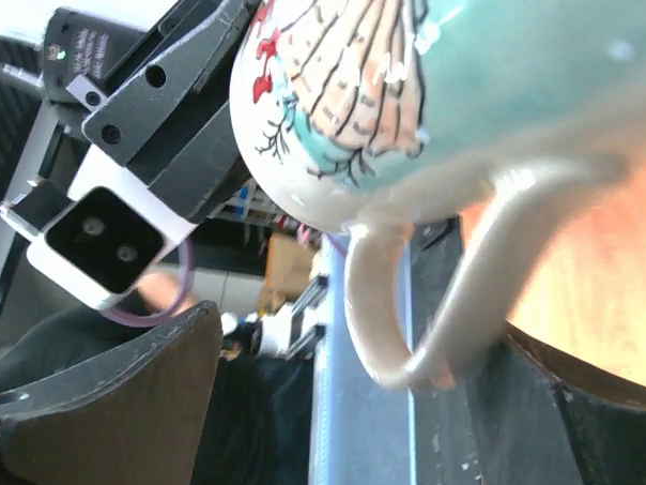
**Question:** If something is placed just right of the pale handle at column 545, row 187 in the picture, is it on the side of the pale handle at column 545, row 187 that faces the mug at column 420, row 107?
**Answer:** no

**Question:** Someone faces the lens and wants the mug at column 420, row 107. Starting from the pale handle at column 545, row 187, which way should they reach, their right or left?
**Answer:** right

